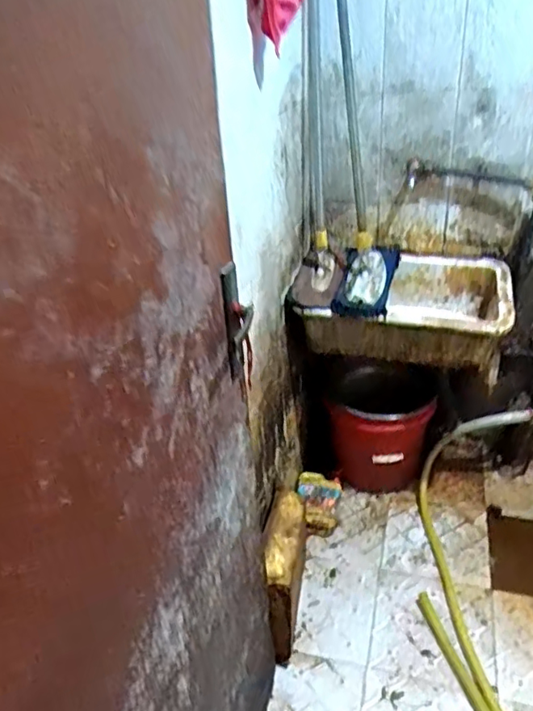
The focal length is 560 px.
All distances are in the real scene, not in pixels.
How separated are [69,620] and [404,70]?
5.456 feet

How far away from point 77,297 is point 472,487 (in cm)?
169.2

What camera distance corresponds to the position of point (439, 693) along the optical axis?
1309 mm

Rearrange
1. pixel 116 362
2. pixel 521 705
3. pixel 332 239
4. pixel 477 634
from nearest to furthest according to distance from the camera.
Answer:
pixel 116 362 → pixel 521 705 → pixel 477 634 → pixel 332 239

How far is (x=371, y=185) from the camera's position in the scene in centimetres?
177.0

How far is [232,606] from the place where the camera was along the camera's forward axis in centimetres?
98.6

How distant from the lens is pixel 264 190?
1.362 meters

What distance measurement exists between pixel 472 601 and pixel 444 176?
1215 millimetres

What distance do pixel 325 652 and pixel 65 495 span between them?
113.3 cm

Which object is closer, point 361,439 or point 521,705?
point 521,705

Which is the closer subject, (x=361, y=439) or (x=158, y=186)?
(x=158, y=186)

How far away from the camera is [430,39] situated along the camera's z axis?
5.271 ft

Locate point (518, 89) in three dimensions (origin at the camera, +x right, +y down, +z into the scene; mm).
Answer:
(692, -733, 1554)

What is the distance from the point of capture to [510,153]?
1625 mm

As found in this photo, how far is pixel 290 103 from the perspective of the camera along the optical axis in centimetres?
152.7

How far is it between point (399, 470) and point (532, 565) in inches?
17.89

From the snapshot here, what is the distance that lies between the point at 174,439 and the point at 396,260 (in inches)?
50.15

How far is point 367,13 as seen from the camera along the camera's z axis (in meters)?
1.595

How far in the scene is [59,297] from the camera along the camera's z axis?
486mm

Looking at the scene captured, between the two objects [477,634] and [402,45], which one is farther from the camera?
[402,45]

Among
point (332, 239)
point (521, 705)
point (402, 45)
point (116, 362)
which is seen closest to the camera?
point (116, 362)

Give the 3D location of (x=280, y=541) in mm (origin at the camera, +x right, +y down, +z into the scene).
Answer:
(33, 439, 1332)

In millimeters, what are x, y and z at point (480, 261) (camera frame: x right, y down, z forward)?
(660, -290, 1738)
